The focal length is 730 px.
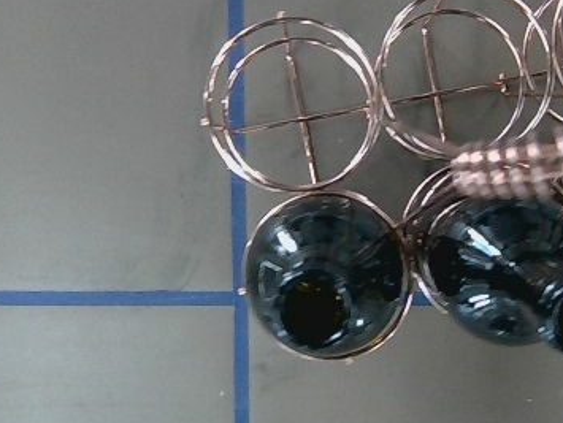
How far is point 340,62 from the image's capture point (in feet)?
1.54

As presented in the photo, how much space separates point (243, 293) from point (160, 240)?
64 mm

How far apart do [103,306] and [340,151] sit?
185mm

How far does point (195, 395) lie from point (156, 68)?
215 millimetres

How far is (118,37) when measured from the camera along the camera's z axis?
48.1 cm

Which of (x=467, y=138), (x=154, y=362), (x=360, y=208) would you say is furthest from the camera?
(x=154, y=362)

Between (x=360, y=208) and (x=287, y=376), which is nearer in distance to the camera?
(x=360, y=208)

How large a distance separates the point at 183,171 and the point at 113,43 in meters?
0.09

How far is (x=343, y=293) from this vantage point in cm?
22.5

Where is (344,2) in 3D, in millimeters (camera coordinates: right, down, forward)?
(40, -133, 466)

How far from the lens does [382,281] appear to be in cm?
30.8

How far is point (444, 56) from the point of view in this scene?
0.46m

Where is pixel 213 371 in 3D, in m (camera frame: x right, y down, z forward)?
(-0.045, 0.106, 0.493)

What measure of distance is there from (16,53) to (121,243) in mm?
136

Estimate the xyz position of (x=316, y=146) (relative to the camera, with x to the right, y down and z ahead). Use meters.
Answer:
(0.023, -0.042, 0.474)

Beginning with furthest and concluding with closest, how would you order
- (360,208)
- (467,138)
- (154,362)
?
1. (154,362)
2. (467,138)
3. (360,208)

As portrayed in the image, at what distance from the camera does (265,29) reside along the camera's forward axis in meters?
0.47

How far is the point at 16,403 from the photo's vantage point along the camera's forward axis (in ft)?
1.66

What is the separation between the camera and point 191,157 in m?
0.48

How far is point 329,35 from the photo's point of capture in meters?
0.47

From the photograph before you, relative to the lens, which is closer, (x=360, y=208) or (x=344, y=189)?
(x=360, y=208)

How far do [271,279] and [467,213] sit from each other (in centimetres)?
8.9
